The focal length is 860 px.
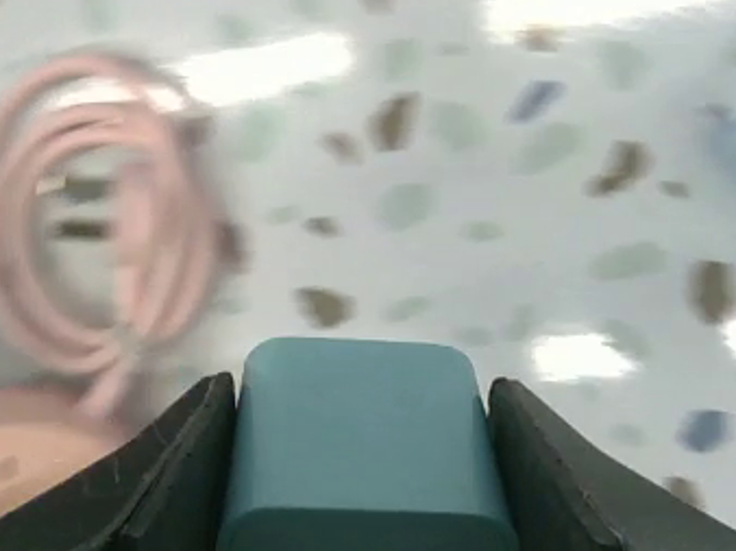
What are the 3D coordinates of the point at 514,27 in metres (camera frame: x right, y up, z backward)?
(0.045, 0.076, -0.263)

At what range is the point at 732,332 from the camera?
0.263m

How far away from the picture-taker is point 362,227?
11.49 inches

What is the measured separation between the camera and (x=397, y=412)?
0.128 meters

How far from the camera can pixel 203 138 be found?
302 mm

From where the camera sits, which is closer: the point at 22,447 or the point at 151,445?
the point at 151,445

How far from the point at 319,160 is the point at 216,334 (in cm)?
7.7

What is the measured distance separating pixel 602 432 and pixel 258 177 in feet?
0.476

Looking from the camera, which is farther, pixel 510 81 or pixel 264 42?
pixel 264 42

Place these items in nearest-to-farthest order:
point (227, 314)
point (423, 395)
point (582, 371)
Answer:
point (423, 395) → point (582, 371) → point (227, 314)

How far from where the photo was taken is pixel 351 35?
0.916 feet

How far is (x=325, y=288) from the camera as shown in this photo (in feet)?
0.987

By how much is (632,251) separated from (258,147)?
0.129 metres

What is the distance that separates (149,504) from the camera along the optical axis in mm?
90

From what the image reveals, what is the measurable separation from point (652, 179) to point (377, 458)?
175 millimetres

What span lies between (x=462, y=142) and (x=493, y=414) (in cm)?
15.0

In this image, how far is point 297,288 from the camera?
0.997ft

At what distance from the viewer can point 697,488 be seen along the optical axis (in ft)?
0.906

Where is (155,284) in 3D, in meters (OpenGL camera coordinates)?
(-0.079, -0.003, -0.319)

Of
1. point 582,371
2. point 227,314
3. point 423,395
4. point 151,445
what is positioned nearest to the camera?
point 151,445

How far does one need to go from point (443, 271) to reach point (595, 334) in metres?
0.054

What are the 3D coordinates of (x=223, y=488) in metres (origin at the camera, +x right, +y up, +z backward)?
(-0.021, -0.031, -0.125)

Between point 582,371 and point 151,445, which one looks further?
point 582,371
